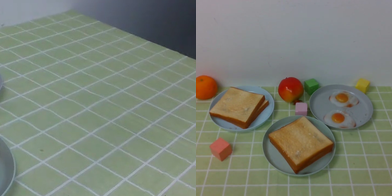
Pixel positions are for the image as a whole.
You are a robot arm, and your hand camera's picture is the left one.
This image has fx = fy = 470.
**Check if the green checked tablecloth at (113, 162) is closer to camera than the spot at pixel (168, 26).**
yep

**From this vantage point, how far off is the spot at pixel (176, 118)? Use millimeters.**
673 millimeters

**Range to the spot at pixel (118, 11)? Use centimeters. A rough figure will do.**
120 centimeters

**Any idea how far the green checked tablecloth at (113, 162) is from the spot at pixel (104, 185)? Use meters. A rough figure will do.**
0.05 meters

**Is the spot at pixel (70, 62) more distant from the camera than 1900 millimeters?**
nope

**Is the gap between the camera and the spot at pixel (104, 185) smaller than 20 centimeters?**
nope

